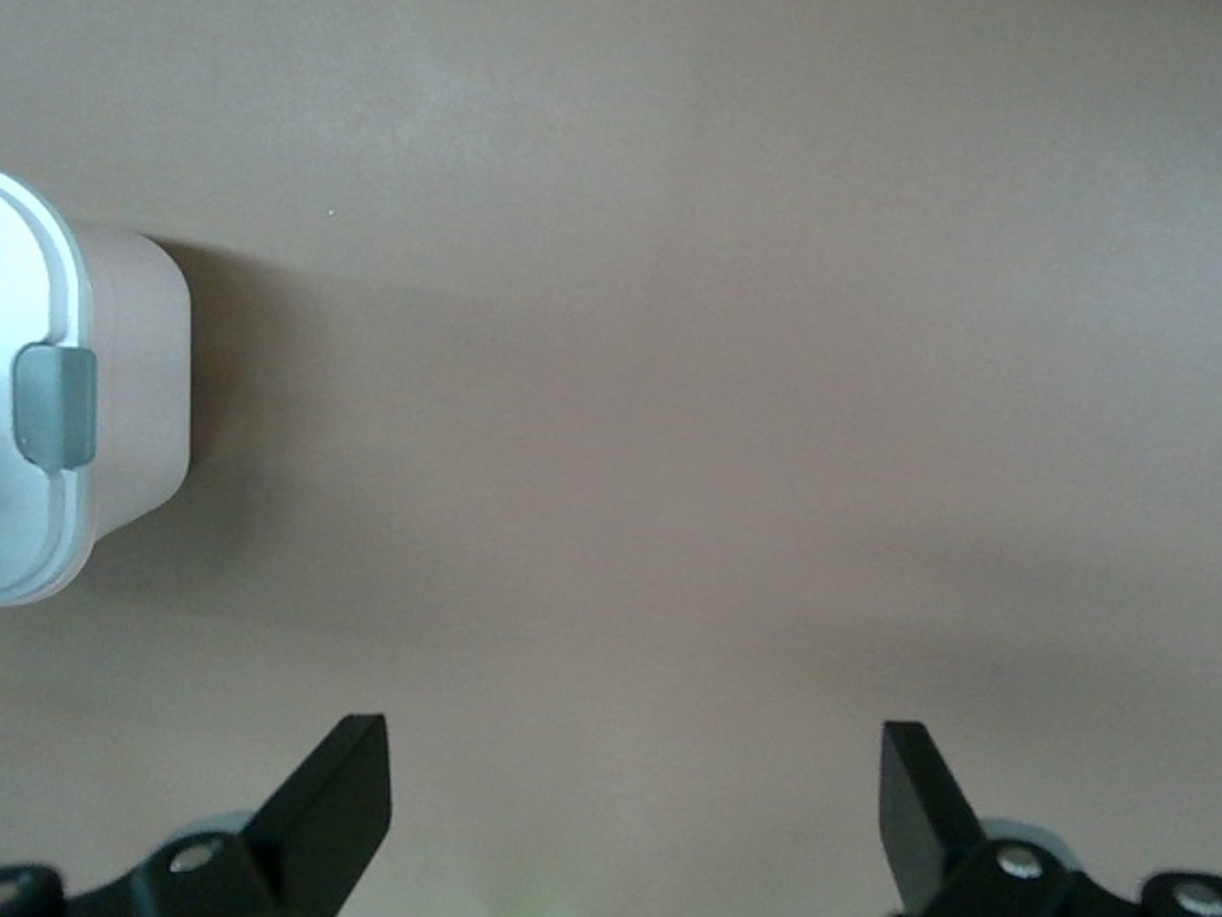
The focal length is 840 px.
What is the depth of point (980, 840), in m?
0.12
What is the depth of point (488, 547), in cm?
60.9
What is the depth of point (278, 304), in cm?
58.2
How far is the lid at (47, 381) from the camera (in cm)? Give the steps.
Physical span ~ 21.1 cm
Opposite edges: (47, 207), (47, 592)
Span in the image = 592 - 207 = 385 px
Depth = focal length * physical span / span in the image = 840 * 21.1 / 385 = 46.0 cm
